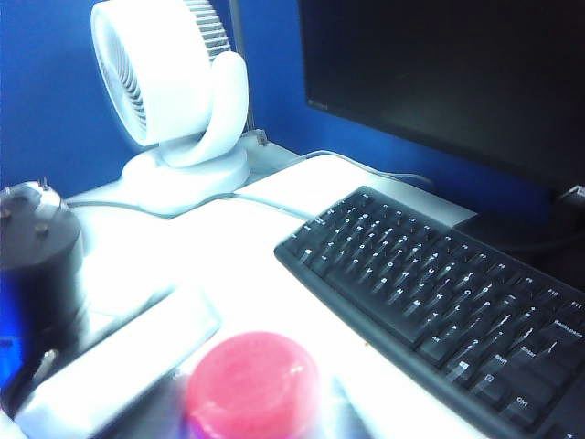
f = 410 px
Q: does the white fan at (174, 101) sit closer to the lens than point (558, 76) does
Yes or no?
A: No.
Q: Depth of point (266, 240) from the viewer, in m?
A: About 0.504m.
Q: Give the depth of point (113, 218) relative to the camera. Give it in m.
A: About 0.667m.
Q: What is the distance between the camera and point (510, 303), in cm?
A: About 35.7cm.
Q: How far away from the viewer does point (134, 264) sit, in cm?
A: About 48.3cm.
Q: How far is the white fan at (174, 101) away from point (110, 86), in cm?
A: About 14.2cm.
